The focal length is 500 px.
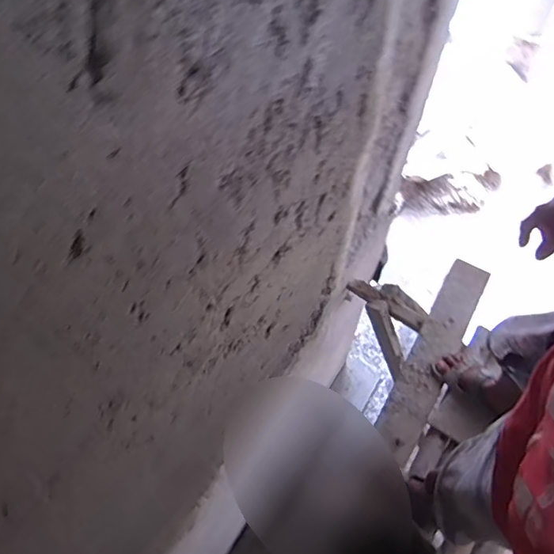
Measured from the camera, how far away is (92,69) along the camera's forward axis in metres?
0.274

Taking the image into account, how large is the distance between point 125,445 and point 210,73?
1.537 ft

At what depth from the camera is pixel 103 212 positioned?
34.5 cm

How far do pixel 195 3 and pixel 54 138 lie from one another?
127 mm

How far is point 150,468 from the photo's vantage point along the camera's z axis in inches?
29.85

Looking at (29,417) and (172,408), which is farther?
(172,408)

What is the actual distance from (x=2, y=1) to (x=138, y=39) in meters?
0.092

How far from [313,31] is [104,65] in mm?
262

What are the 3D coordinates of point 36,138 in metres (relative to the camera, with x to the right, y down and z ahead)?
(-0.126, -0.072, 0.264)

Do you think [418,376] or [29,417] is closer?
[29,417]

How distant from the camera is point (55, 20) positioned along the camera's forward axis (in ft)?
0.788

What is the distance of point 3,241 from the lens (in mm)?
283

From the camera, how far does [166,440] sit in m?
0.767

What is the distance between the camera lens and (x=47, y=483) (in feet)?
1.614

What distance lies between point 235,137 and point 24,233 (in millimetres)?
217

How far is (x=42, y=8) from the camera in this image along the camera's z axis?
0.230 metres

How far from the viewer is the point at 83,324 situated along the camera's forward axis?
39.9 cm

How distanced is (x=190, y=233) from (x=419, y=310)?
4.339 ft

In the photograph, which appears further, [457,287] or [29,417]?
[457,287]

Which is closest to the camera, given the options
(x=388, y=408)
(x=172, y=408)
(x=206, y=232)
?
(x=206, y=232)

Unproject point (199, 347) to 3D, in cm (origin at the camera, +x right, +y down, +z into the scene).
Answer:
(-10.2, 9.3, 67.3)

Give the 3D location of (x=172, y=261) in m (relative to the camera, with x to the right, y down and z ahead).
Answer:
(-0.097, -0.014, 0.474)

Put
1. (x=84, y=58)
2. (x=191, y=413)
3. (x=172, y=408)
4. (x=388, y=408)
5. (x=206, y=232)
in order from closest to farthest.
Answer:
(x=84, y=58)
(x=206, y=232)
(x=172, y=408)
(x=191, y=413)
(x=388, y=408)
